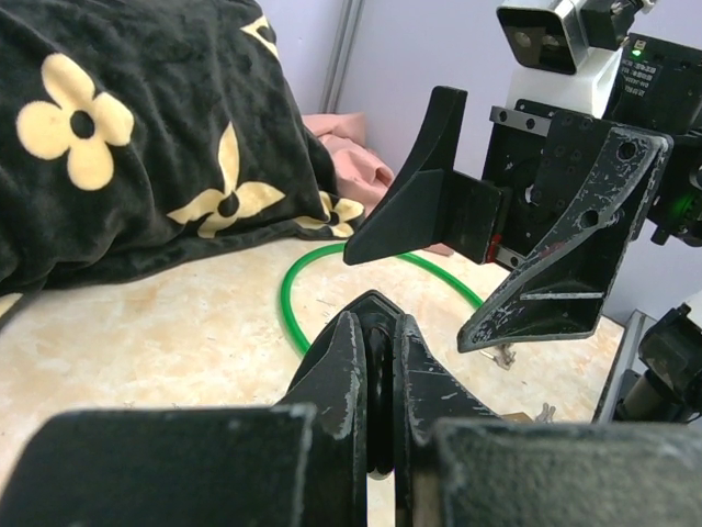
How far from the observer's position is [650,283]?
0.76 meters

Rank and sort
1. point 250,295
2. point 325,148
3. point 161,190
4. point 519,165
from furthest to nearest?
1. point 325,148
2. point 250,295
3. point 161,190
4. point 519,165

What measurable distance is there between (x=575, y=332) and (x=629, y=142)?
0.300 ft

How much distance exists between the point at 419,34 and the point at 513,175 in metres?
0.71

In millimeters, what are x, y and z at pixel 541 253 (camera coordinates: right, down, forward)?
(84, -5, 205)

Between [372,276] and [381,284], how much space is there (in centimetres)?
2.1

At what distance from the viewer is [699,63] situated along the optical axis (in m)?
0.24

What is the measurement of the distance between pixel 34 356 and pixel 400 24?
0.80 meters

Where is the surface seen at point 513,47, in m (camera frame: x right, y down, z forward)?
(0.088, -0.117, 0.250)

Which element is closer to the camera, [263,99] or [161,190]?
[161,190]

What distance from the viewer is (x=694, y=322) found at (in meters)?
0.46

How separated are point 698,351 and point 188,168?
56.1 centimetres

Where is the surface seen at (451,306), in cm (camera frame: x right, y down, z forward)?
(14.2, 6.1, 65.9)

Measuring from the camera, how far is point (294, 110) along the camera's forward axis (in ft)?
2.21

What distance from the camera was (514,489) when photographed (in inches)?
1.35

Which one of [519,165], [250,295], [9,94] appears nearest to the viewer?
[519,165]

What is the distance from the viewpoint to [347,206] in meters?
0.76

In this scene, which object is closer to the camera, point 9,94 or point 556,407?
point 9,94

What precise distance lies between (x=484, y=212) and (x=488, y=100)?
0.64 metres

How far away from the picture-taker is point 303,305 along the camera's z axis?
579mm

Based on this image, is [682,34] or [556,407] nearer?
[556,407]

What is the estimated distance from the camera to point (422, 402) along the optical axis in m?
0.08

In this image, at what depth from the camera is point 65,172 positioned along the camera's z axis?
429mm
